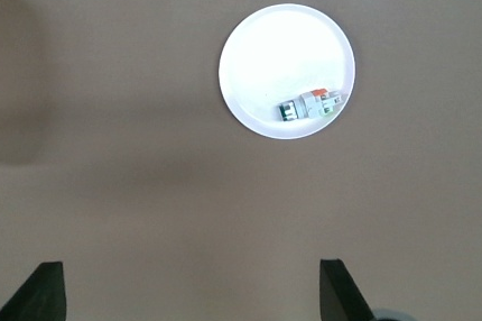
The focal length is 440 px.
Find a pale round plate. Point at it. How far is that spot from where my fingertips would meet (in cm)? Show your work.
Where the fingertips would meet: pixel (192, 268), depth ≈ 16.4 cm
Pale round plate: pixel (287, 52), depth ≈ 59.3 cm
Ahead = object depth − fingertip depth = 59.3 − 16.4 = 42.9 cm
Right of the fingertips ≈ 10.1 cm
Down from the fingertips ≈ -14.0 cm
Total distance = √(ahead² + right² + down²) = √(42.9² + 10.1² + (-14.0)²) = 46.2 cm
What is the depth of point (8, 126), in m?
0.642
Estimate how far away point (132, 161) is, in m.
0.641
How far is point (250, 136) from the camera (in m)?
0.624
